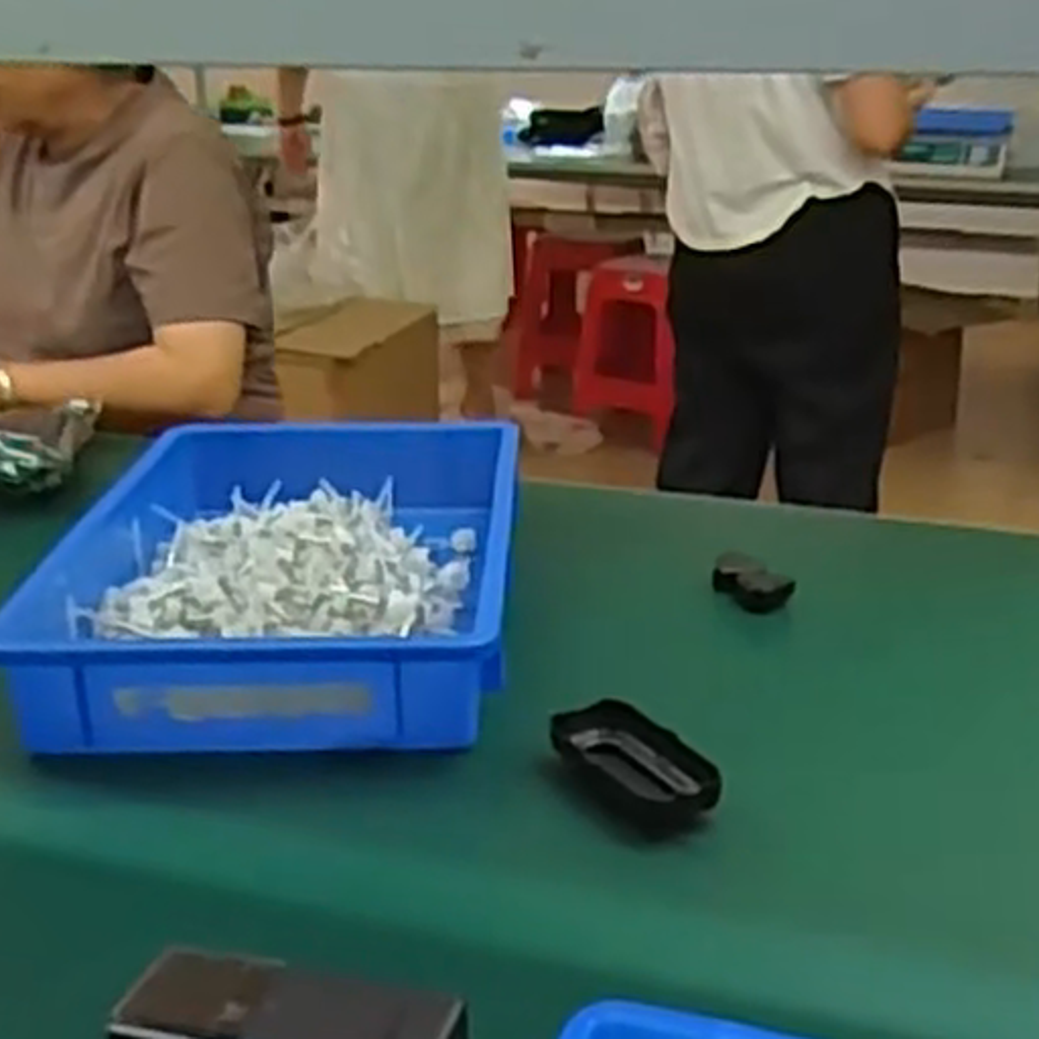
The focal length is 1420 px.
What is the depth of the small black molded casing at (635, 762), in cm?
78.1
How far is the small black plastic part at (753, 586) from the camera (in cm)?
102.5
